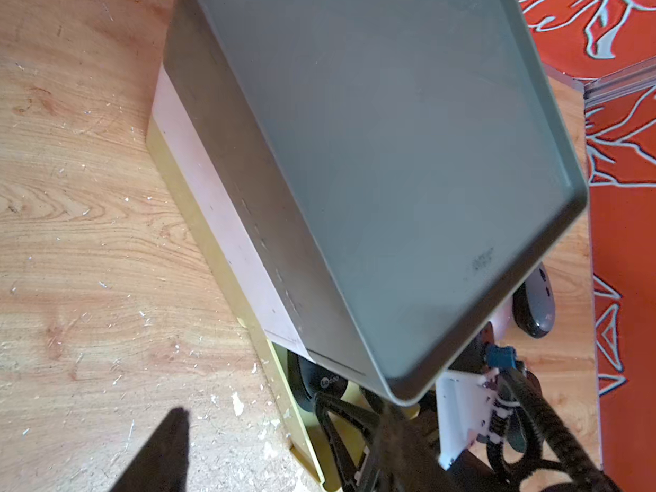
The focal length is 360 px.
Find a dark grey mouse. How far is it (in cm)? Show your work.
Position in the image: (534, 309)
Endpoints: (512, 306), (552, 297)
Size in the image = √((552 - 512)² + (306 - 297)²) = 41 px
True size ≈ 6.0 cm
Depth = focal length × true size / size in the image = 360 × 6.0 / 41 = 52.7 cm
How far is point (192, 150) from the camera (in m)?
0.21
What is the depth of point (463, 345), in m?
0.17
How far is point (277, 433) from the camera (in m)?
0.35
